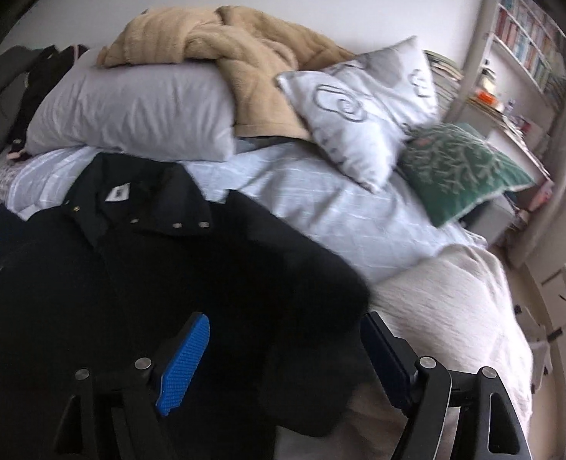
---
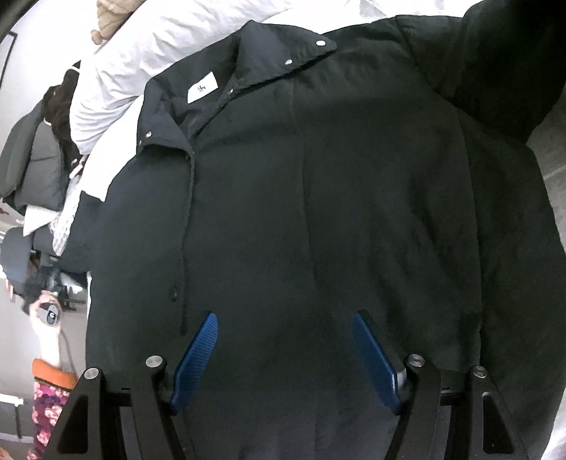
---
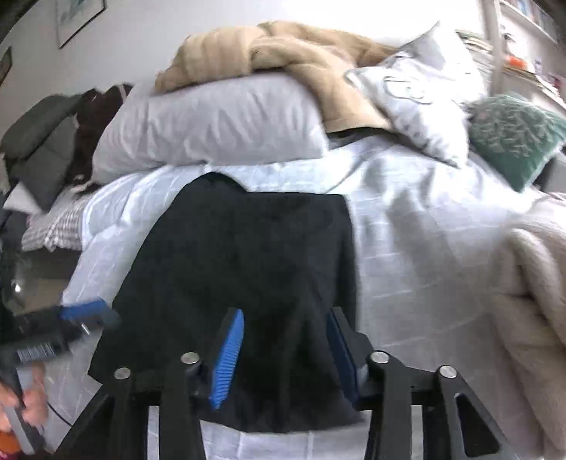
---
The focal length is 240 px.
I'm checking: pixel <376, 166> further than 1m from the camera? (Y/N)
N
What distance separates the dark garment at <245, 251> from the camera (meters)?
About 0.242m
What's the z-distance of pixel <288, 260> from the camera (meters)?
About 0.220m
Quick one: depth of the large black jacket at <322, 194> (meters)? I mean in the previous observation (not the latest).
About 0.156m
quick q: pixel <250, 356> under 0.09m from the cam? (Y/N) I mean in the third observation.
N
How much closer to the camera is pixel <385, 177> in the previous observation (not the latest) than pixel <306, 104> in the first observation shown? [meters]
0.348m
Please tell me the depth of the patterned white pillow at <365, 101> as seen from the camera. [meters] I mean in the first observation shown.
About 0.532m
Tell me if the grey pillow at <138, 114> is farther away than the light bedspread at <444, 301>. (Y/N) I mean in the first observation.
Y
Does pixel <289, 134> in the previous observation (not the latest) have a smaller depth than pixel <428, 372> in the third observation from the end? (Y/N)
N
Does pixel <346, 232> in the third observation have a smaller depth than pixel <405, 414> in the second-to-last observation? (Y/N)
N
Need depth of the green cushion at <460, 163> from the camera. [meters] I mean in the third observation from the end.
About 0.468m
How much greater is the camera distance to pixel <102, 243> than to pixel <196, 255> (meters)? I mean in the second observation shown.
About 0.131m
